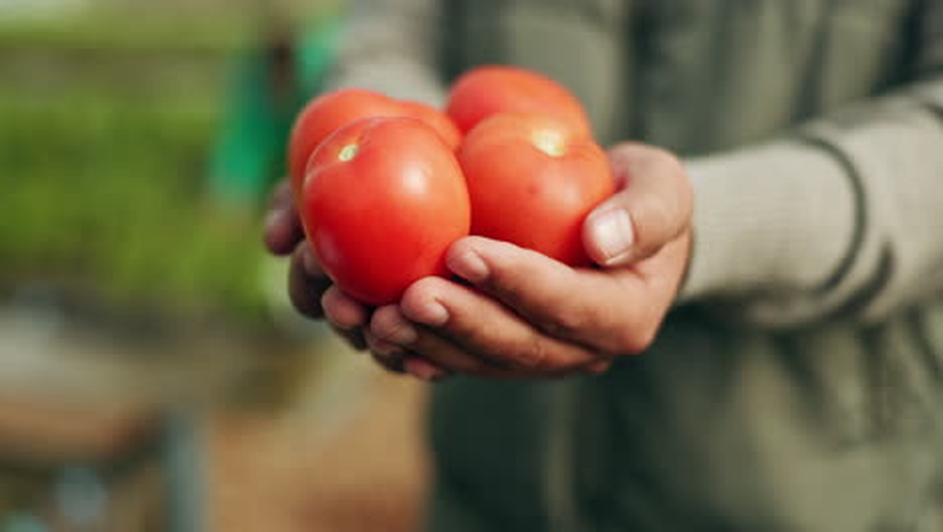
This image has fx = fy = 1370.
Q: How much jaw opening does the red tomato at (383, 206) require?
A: Just about 2.6 inches.
